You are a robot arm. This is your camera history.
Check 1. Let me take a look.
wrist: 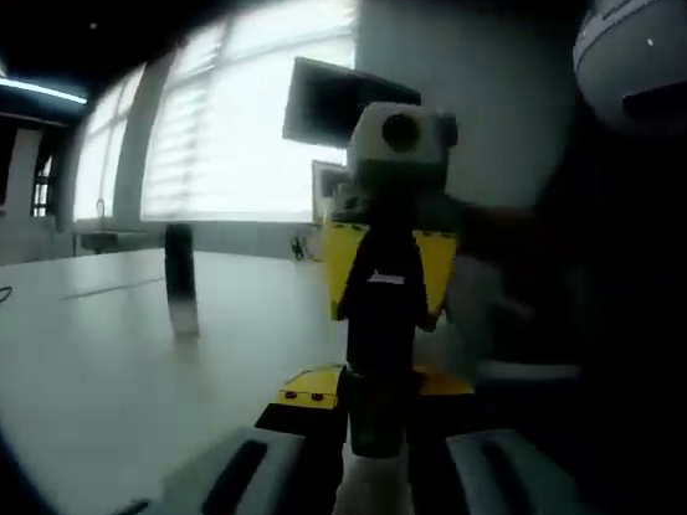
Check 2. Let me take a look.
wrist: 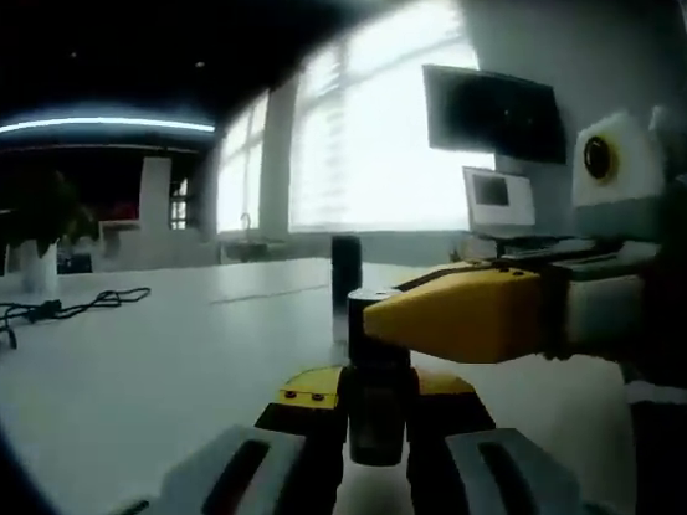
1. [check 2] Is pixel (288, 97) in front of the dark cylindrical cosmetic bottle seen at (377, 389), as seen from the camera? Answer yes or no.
no
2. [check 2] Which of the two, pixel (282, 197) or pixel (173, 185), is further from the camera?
pixel (173, 185)
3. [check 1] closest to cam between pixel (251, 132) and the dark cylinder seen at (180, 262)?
the dark cylinder seen at (180, 262)
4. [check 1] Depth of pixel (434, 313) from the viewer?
about 0.094 metres
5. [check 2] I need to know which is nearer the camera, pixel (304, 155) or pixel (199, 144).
pixel (304, 155)
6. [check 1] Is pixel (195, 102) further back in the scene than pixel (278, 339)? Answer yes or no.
yes
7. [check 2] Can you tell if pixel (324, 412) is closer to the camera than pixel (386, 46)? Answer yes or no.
yes
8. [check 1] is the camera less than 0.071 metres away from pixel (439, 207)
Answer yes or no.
no
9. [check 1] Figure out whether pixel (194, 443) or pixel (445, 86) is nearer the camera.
pixel (194, 443)
